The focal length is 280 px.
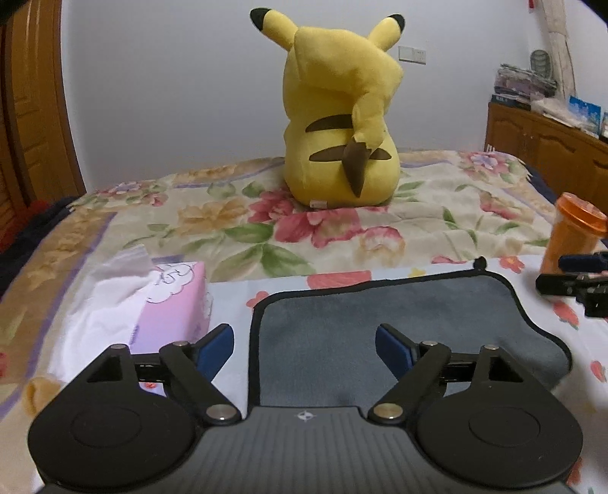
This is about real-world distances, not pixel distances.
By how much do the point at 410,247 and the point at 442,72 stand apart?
1463 millimetres

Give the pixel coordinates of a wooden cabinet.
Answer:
(547, 148)

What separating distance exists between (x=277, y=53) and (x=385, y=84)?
1061 mm

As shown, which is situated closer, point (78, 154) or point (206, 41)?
point (206, 41)

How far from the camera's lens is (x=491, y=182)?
0.67 meters

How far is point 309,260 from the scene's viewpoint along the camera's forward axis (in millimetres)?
398

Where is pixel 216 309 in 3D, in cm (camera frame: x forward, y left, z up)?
(29.1, 9.8, -4.9)

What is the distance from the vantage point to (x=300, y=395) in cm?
19.2

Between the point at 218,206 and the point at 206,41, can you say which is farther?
the point at 206,41

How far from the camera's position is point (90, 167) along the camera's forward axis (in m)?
1.24

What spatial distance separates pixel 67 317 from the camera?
161 millimetres

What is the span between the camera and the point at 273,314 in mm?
271

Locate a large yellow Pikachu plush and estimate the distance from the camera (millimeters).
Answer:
(338, 129), 449 millimeters

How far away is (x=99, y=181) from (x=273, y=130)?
1087 millimetres

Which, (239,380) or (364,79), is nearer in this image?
(239,380)

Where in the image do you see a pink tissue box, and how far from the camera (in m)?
(167, 300), 0.214 m

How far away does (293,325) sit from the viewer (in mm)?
258

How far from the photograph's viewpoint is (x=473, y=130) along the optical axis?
1435 millimetres

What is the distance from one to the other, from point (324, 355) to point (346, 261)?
18.7cm

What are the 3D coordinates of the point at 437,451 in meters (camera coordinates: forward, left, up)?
(0.043, -0.026, -0.038)
